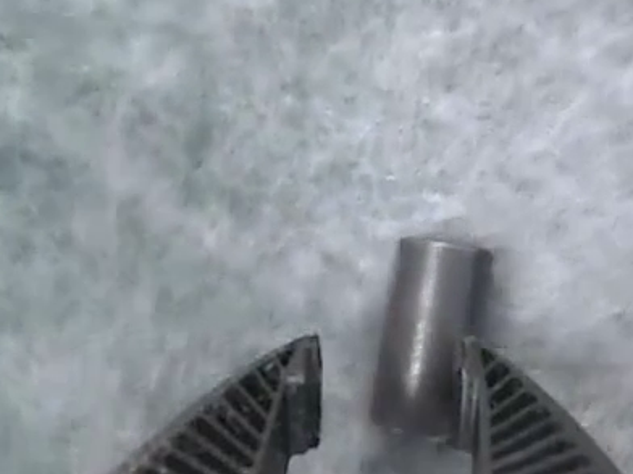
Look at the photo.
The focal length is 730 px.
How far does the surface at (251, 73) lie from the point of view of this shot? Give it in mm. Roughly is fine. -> 148 mm
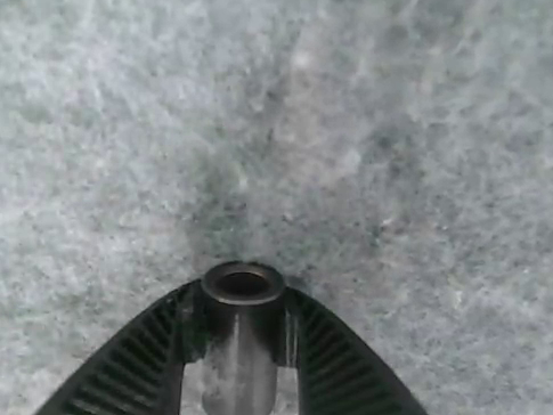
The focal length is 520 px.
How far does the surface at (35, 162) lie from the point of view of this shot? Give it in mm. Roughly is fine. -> 114 mm
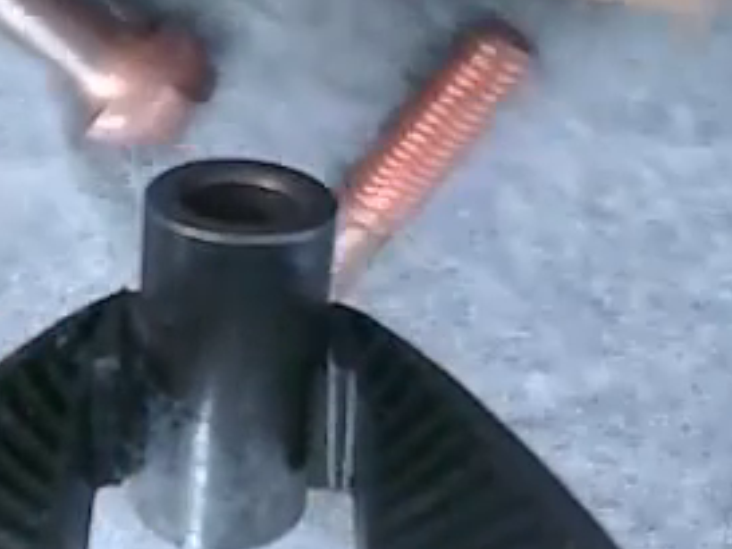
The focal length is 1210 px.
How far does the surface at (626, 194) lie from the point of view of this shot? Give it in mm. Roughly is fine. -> 175 mm
